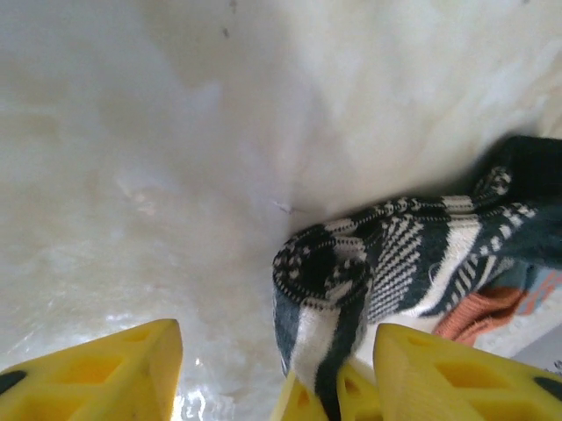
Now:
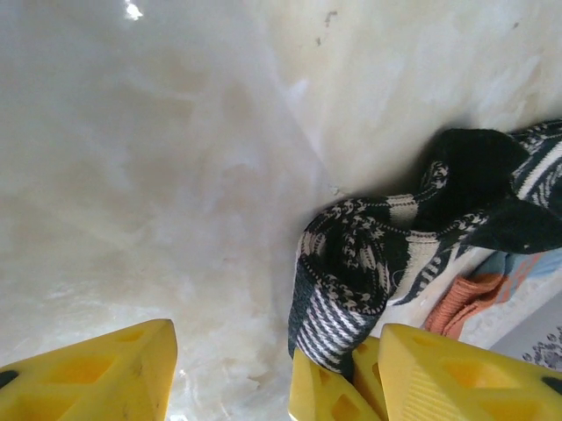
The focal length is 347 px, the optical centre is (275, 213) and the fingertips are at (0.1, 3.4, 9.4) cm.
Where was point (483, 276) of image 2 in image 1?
[498, 290]
